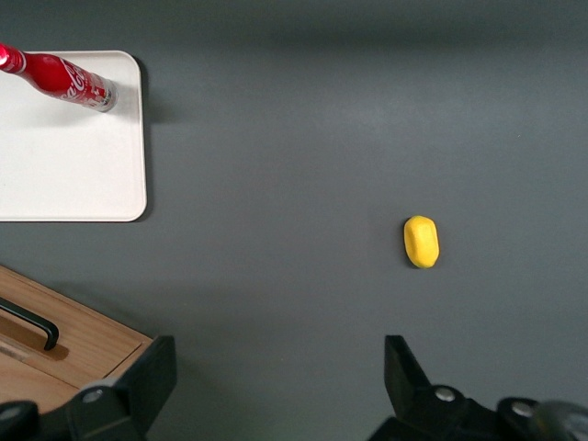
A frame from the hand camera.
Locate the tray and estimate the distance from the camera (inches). (65, 165), 22.4 inches
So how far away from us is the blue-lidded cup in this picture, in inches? I can't answer that: there isn't a blue-lidded cup in the photo.
